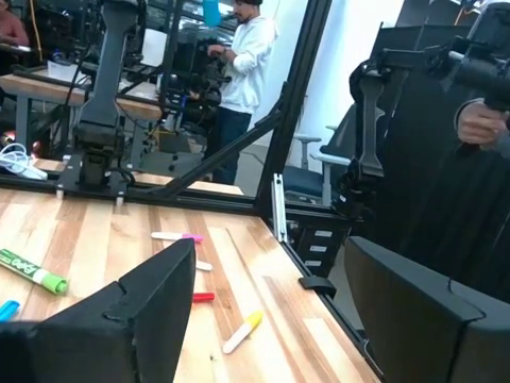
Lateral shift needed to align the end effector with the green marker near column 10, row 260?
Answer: 29.7 centimetres to the left
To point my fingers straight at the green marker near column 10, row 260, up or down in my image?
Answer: down
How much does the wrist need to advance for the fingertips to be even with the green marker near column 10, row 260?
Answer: 27.0 centimetres
